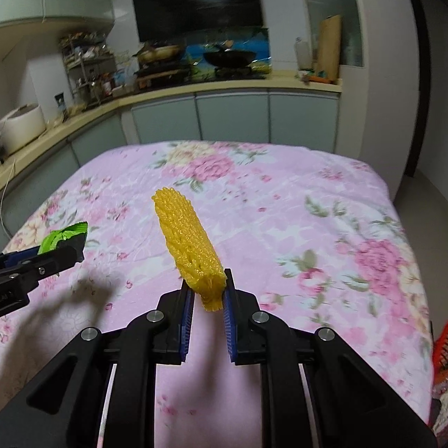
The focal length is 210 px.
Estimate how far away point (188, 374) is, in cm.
13.6
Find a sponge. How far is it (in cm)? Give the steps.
Location: (187, 241)
Opposite edges: (173, 257), (209, 239)
Span in pixels = sqrt((209 - 173)^2 + (257 - 239)^2) = 40 px
Actual span ≈ 2.3 cm
Distance from the camera = focal length * actual span / span in pixels = 210 * 2.3 / 40 = 12.1 cm
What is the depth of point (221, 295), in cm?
10.2
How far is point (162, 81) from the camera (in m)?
1.06
